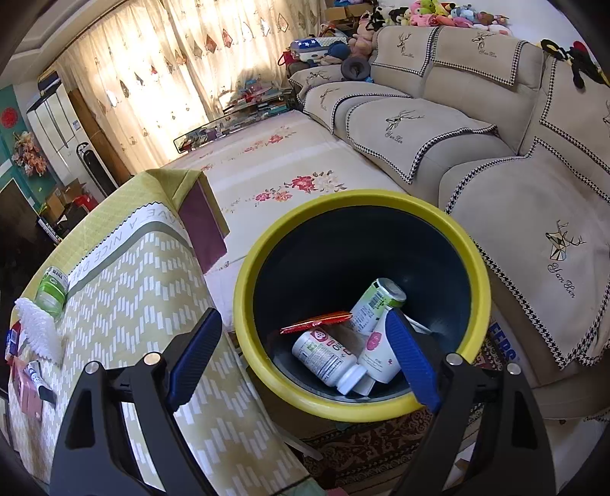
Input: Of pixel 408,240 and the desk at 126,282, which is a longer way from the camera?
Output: Pixel 408,240.
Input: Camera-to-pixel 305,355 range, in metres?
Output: Roughly 0.237 m.
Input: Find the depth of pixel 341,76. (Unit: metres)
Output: Roughly 1.488 m.
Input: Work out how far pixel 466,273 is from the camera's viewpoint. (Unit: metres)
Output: Roughly 0.176 m.
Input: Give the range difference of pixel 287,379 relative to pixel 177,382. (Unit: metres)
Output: Roughly 0.092 m.
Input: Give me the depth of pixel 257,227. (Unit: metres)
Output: Roughly 0.984 m.
